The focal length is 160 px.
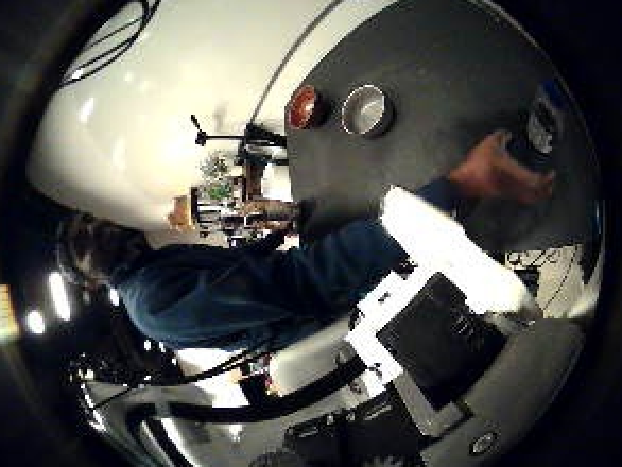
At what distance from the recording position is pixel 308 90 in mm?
498

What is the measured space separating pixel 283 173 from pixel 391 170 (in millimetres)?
976

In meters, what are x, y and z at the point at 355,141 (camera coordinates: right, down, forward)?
(0.139, -0.285, 0.446)

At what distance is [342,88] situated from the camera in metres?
0.443

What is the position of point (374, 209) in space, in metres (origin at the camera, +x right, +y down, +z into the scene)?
(0.174, -0.066, 0.421)

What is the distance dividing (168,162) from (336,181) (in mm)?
1602

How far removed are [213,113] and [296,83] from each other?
0.544 meters

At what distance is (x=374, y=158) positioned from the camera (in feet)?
1.325

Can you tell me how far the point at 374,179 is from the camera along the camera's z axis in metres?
0.411

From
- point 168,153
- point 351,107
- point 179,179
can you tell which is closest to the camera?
point 351,107

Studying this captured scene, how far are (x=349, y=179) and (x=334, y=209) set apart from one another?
113 mm

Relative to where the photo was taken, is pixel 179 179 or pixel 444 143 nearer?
pixel 444 143

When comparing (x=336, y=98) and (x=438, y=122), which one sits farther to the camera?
(x=336, y=98)

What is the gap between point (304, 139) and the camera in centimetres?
65.7

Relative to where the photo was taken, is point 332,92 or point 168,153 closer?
point 332,92

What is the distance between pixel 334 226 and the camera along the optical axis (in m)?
0.550

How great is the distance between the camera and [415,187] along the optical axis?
327 mm

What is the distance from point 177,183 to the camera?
5.168ft

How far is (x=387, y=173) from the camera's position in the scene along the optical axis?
0.379 metres

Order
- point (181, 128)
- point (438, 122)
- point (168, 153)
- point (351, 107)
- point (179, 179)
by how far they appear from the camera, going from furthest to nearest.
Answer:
point (179, 179)
point (168, 153)
point (181, 128)
point (351, 107)
point (438, 122)

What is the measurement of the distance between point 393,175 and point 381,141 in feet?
0.344

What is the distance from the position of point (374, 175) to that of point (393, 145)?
0.312 feet

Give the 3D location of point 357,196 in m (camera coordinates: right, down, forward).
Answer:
(0.139, -0.110, 0.464)
